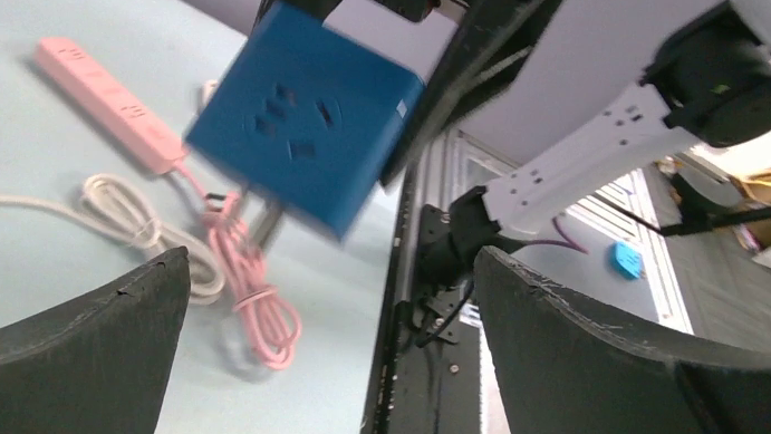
If you stood behind the camera looking the way it points, which hand would be on the side of the pink power strip: left or right?
=> left
Which side, left or right, should the arm veer to avoid clipping the pink power strip?
=> right
